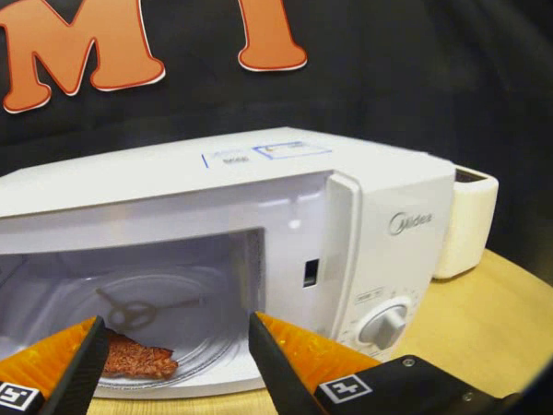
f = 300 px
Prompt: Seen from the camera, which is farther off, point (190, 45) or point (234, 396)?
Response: It's point (190, 45).

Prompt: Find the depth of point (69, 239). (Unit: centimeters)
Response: Point (69, 239) sits about 12.6 cm away.

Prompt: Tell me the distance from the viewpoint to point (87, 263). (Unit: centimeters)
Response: About 36.0 cm.

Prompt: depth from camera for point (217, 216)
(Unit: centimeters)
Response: It's roughly 14.5 cm from the lens.

